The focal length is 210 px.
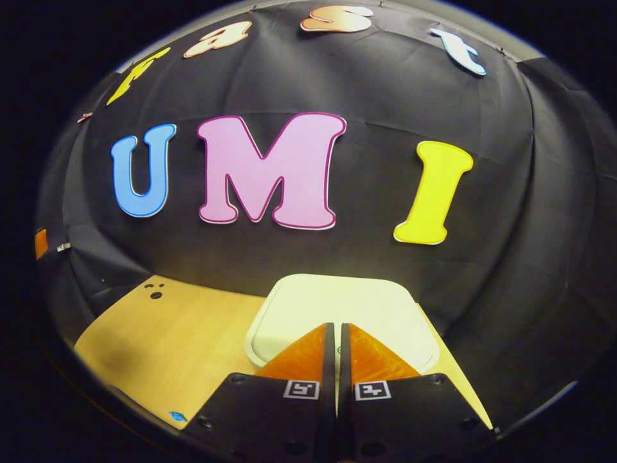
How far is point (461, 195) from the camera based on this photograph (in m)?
0.406

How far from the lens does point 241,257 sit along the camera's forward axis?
561 mm

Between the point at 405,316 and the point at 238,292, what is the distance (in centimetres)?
60.9

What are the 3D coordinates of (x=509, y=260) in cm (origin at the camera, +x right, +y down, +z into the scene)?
(63.4, 10.2, 41.0)

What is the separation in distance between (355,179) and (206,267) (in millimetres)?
540

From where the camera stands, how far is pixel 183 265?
61.5cm

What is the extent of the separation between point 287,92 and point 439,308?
887 mm

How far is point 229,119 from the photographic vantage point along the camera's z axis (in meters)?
0.380

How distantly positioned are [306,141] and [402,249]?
38.1 centimetres

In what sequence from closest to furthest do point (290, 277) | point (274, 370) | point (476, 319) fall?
point (274, 370) < point (290, 277) < point (476, 319)

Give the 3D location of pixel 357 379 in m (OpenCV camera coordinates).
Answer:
(0.019, 0.077, 0.070)

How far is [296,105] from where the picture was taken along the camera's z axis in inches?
14.39

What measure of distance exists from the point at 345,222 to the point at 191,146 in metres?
0.448

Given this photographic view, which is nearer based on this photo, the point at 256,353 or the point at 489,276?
the point at 256,353

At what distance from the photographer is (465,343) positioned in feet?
1.682

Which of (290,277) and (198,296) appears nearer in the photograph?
(290,277)

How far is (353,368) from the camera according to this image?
8.0cm

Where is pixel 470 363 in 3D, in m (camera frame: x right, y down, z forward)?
(0.617, 0.605, 0.455)

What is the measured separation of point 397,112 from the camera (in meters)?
0.348

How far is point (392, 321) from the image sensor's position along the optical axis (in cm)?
19.7

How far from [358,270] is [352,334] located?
42.9 cm

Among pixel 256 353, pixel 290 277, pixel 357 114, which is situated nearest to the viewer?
pixel 256 353

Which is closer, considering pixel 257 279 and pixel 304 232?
pixel 304 232
